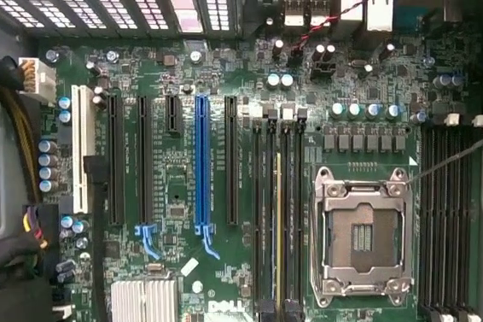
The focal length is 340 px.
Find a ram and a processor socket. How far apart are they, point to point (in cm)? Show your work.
Ram: at (278, 228), depth ≈ 24.4 cm
Processor socket: at (363, 233), depth ≈ 24.6 cm
Difference across the image ≈ 6.3 cm
Depth difference = 24.6 − 24.4 = 0.2 cm
Straight-line distance = √(difference across the image² + depth difference²) = √(6.3² + 0.2²) = 6.3 cm
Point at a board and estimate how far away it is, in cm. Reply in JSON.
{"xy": [176, 213], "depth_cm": 24.2}
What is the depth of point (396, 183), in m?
0.244
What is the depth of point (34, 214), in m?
0.210
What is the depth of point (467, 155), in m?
0.247
